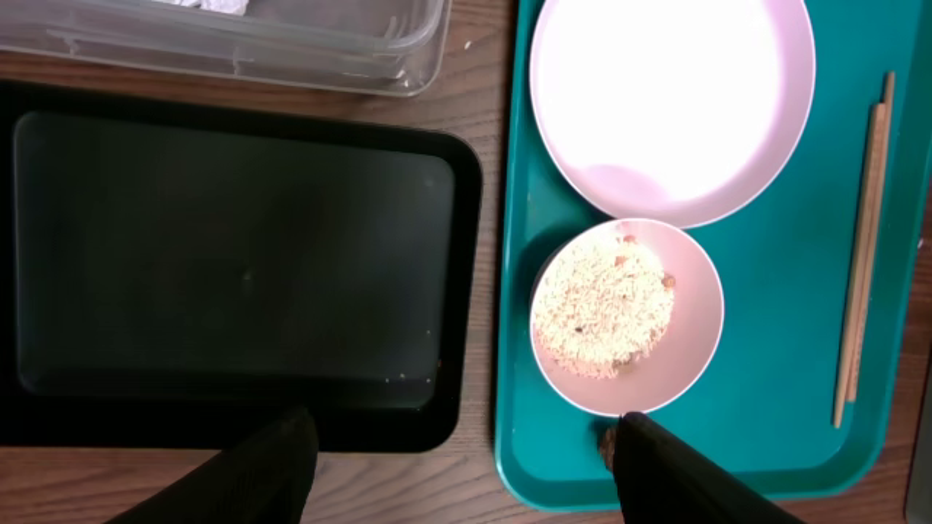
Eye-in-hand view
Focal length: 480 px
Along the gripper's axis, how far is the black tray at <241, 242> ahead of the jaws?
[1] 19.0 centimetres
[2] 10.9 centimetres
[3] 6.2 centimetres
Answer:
1
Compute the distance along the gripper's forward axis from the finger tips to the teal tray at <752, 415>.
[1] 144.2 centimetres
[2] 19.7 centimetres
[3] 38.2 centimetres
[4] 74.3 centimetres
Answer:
2
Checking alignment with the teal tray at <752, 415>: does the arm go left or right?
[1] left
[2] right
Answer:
2
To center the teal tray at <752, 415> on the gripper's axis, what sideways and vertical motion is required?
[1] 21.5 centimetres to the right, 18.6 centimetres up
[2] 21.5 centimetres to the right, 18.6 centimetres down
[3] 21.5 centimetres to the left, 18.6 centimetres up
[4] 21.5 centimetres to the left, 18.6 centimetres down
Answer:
2
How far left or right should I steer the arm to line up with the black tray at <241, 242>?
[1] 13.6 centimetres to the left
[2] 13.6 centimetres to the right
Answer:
1
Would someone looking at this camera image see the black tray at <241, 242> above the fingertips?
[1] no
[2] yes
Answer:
2
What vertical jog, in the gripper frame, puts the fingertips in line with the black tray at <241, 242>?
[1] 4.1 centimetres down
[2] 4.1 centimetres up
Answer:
1
